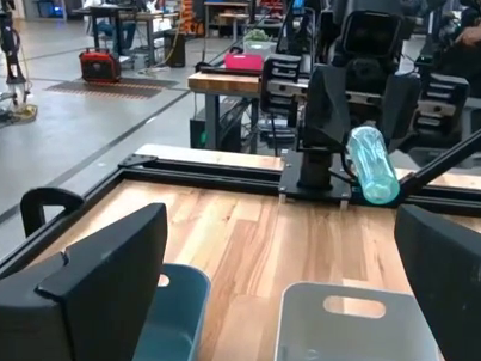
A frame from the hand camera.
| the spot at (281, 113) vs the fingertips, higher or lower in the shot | Higher. |
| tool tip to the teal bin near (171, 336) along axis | 21.8 centimeters. |
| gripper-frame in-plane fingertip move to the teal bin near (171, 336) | Left 9.8 centimeters and down 26.0 centimeters. |
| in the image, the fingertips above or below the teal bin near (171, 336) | Above. |
